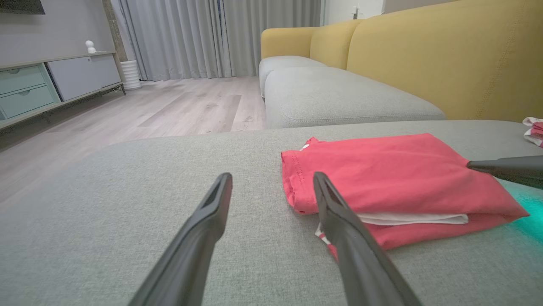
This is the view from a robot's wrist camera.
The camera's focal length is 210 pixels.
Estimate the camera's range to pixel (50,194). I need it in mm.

270 mm from the camera.

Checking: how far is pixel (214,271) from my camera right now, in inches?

6.6 in.

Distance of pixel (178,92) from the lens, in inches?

It's 100.2 in away.

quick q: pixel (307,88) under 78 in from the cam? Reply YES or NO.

YES.

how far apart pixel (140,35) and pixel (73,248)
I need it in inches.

Around 157.9 in, point to point.

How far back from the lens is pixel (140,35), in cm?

Depth: 310.2 cm.

